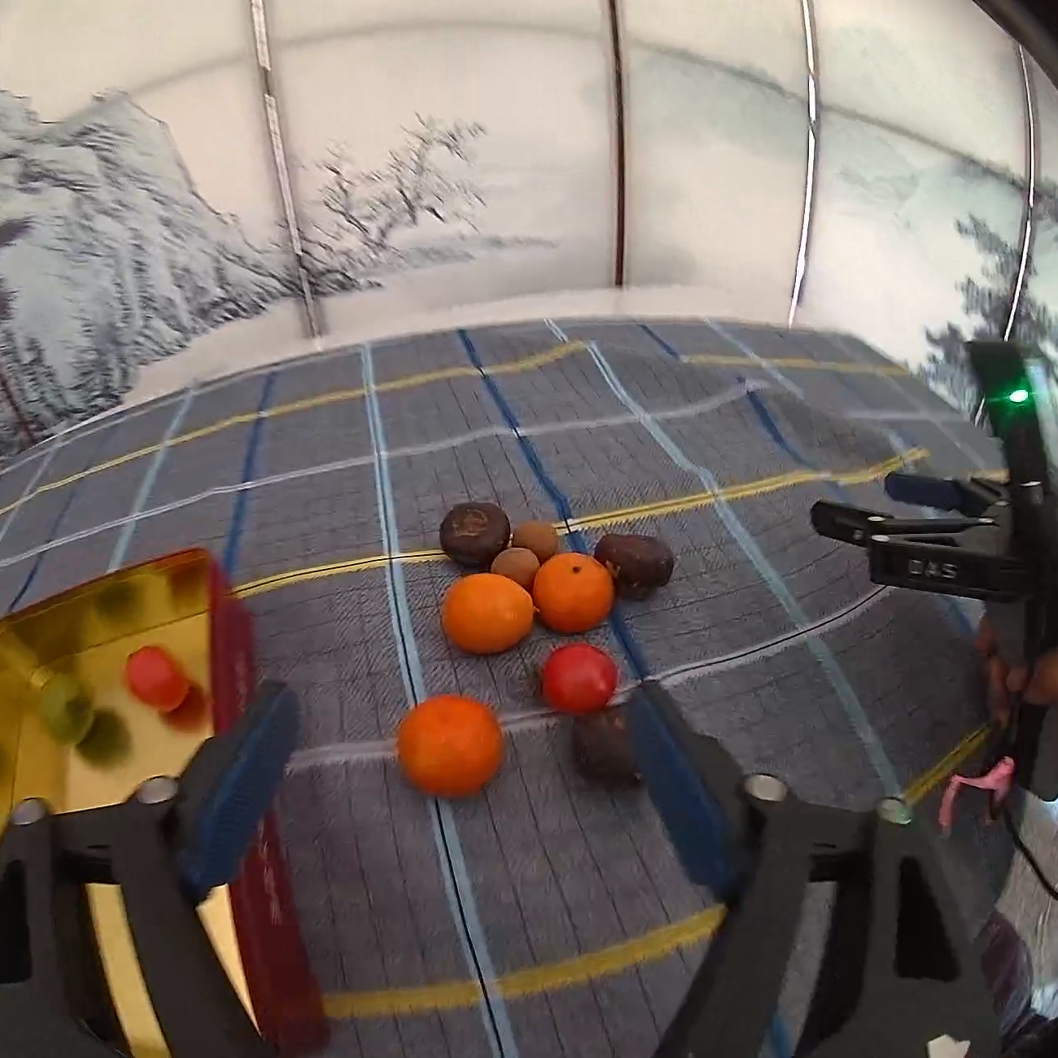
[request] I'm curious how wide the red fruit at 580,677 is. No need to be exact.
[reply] Approximately 3 cm.
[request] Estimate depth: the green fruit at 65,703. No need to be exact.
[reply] Approximately 19 cm.
